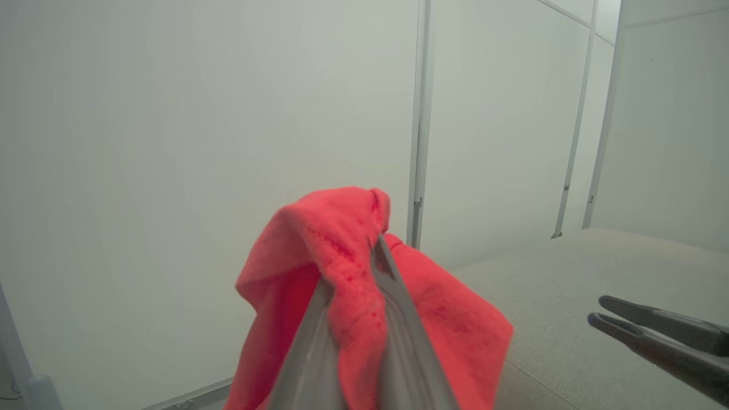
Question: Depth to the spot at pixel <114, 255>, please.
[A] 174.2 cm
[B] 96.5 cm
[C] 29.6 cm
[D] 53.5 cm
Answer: D

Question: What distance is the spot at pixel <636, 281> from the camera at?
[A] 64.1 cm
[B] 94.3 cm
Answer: A

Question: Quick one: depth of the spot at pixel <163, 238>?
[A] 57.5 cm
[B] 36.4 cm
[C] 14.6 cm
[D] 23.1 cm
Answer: A

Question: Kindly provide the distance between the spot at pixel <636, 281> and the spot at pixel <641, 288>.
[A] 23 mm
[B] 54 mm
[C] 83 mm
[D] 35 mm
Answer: B

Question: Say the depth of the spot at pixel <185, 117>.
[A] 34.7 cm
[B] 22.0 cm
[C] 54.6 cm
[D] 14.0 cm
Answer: C

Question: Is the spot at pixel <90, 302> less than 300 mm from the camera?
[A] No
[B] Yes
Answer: A

